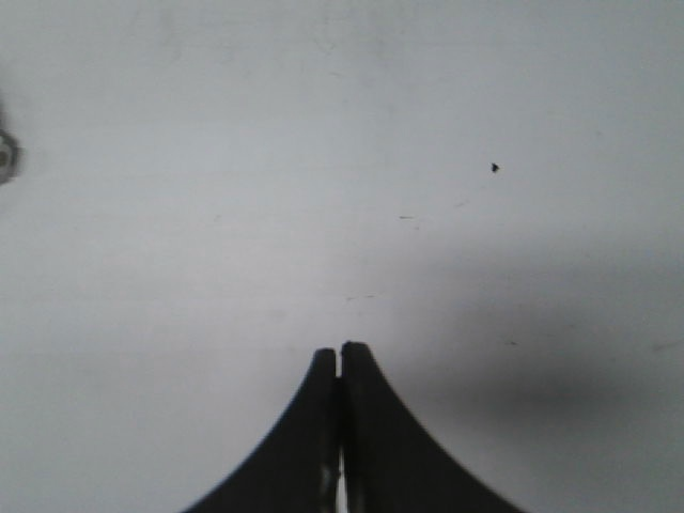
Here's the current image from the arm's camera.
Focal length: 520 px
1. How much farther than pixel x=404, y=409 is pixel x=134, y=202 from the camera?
approx. 223 millimeters
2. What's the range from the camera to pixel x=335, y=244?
approx. 304 millimeters
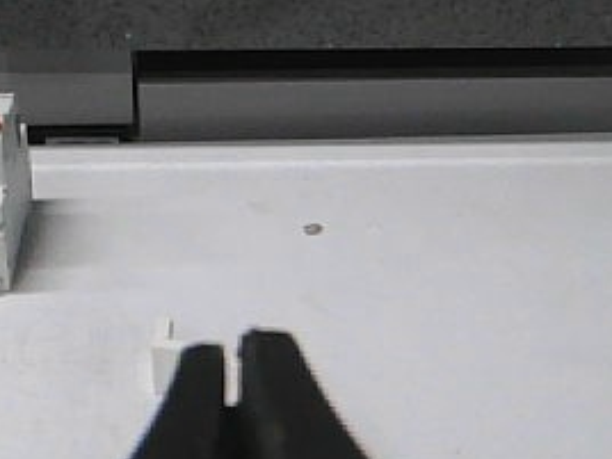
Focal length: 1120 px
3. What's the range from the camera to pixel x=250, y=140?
approx. 599 millimeters
